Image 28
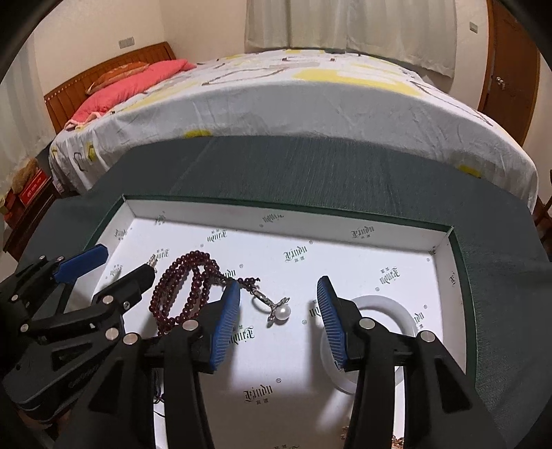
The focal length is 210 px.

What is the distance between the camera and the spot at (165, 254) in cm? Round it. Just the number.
18
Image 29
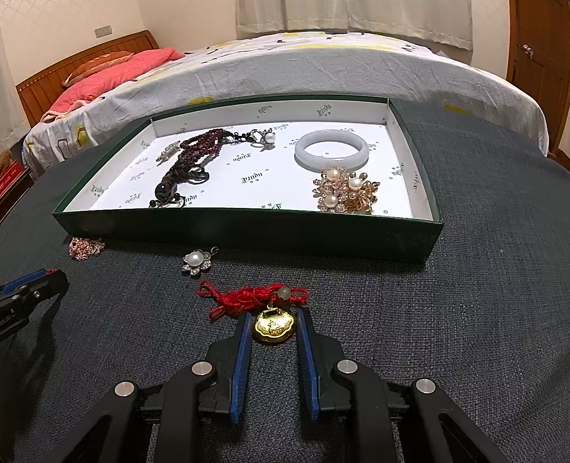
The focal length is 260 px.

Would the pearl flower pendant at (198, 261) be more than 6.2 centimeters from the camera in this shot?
yes
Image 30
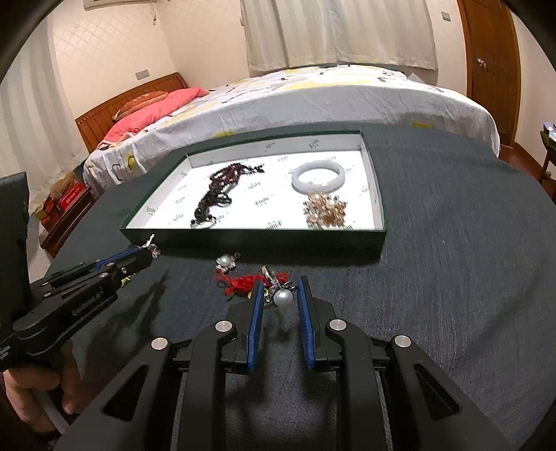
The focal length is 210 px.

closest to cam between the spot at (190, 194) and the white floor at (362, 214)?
white floor at (362, 214)
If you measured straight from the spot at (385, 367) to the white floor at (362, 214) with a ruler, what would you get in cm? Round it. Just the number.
17
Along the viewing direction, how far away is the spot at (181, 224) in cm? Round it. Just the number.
26
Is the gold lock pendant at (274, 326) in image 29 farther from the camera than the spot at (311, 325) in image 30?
yes
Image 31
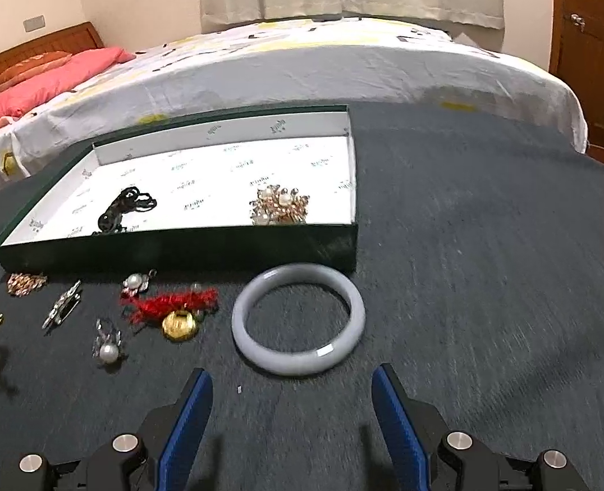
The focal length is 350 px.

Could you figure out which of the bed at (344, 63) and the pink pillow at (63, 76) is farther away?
pink pillow
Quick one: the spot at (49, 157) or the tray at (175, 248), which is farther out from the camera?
spot at (49, 157)
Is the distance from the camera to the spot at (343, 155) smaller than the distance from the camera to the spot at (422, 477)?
no
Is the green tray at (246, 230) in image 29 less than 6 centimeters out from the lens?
no
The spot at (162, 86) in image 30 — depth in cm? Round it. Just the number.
149
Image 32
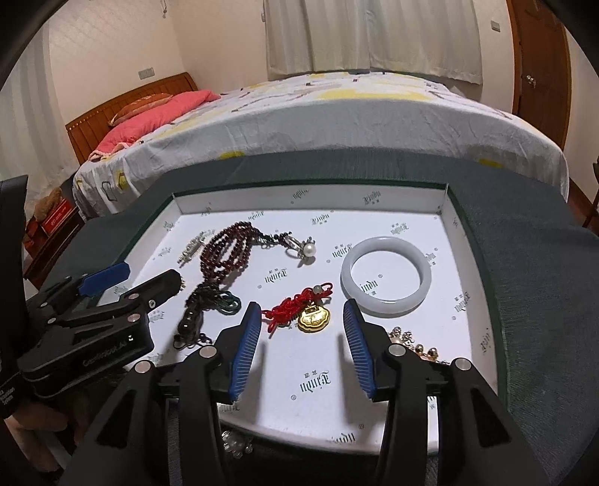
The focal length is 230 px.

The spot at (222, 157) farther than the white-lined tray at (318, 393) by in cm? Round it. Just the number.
37
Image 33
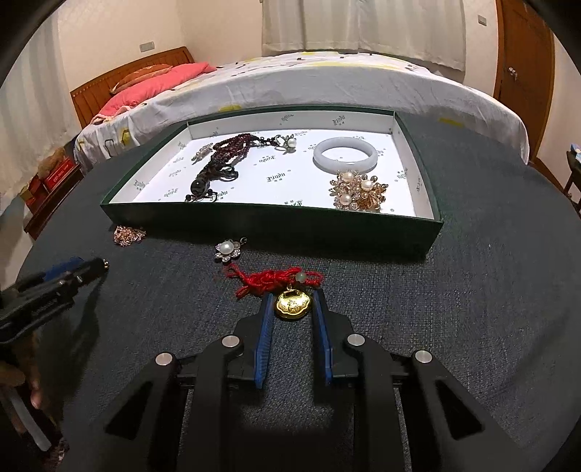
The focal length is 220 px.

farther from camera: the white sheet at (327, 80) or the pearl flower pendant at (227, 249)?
white sheet
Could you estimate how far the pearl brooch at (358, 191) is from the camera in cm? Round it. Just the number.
16
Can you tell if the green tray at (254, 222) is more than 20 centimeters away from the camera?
no
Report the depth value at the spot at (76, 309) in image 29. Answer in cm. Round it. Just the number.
14
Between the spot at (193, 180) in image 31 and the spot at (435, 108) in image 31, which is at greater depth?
spot at (435, 108) in image 31
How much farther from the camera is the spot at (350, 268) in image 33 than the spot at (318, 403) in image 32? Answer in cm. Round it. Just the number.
3
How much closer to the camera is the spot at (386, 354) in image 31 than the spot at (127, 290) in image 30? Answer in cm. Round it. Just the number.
5
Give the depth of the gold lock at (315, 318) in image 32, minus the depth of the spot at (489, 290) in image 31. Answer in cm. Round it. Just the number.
-3
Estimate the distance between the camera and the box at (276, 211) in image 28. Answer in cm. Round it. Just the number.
16
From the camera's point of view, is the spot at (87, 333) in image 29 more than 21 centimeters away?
no
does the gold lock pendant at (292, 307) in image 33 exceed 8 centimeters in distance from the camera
yes
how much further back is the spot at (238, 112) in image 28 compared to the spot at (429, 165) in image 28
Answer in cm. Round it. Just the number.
8
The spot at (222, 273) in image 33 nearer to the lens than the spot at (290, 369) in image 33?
no
